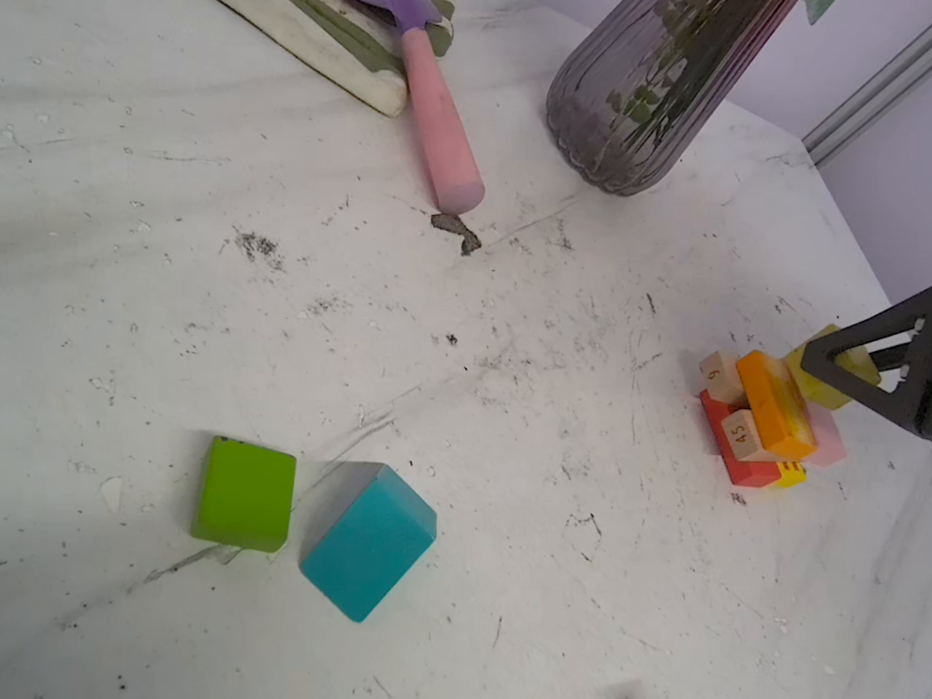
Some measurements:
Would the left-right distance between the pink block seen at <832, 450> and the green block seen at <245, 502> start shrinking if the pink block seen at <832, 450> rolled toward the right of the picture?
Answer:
No.
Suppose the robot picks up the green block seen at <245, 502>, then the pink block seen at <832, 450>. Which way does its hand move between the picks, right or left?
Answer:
Right.
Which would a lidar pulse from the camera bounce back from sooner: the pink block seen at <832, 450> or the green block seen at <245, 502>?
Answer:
The green block.
